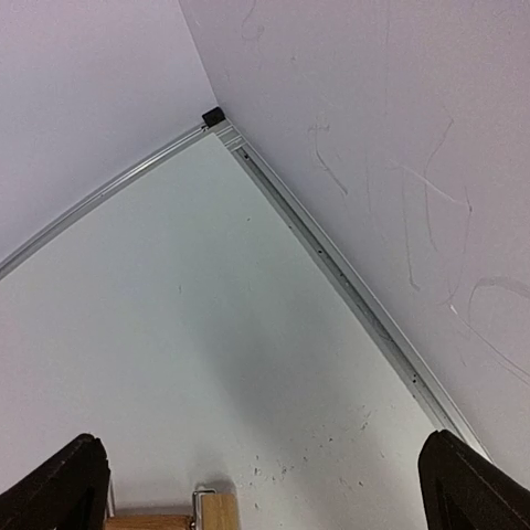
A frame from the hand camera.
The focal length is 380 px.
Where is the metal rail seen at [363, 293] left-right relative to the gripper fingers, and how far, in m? 0.091m to the right
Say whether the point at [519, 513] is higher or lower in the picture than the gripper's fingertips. lower
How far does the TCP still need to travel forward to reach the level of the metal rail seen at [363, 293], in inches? 9.7in
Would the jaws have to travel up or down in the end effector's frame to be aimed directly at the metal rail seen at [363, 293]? down
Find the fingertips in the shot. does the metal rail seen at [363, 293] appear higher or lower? higher
